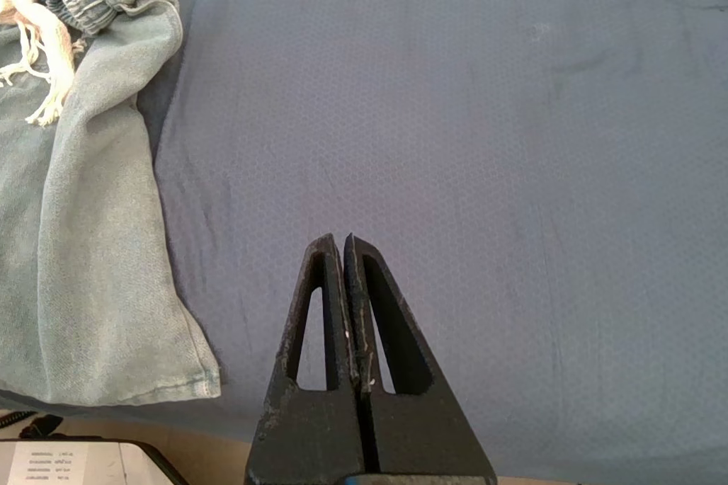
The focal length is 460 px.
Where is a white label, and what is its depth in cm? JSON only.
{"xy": [46, 476], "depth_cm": 70.7}
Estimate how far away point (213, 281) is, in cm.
35.7
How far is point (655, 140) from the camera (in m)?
0.376
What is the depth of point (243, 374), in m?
0.343
